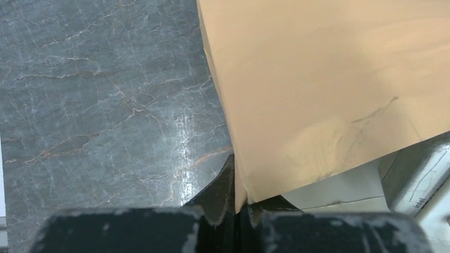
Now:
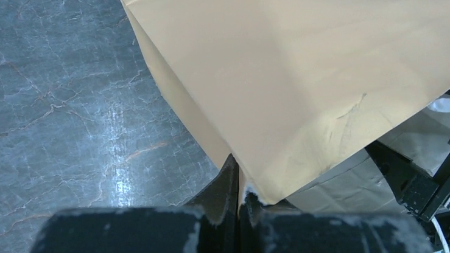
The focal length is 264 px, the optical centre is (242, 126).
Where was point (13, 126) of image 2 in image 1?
[103, 127]
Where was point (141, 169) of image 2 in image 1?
[209, 172]
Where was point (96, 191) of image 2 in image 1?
[168, 192]
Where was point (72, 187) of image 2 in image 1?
[148, 185]
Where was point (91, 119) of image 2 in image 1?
[165, 122]
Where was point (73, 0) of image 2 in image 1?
[154, 14]
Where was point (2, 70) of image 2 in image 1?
[97, 78]
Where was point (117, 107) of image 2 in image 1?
[189, 112]
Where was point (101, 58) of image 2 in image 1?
[176, 65]
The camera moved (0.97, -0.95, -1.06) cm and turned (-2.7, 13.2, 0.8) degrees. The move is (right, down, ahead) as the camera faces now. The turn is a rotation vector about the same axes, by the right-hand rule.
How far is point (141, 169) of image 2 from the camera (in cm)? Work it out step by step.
Match in image 1: (209, 172)
Lens distortion: small
With the camera's turn undone = (209, 172) rotated by (2.7, -13.2, -0.8) degrees = (145, 162)
Parallax in y = 162 - 169 = -7 px, too small to triangulate
Estimated depth ≈ 34.1 cm
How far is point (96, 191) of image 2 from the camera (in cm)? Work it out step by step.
Match in image 1: (168, 192)
Lens distortion: small
With the camera's turn undone = (168, 192) rotated by (2.7, -13.2, -0.8) degrees = (99, 186)
Parallax in y = 186 - 191 = -5 px, too small to triangulate
Estimated depth ≈ 32.7 cm
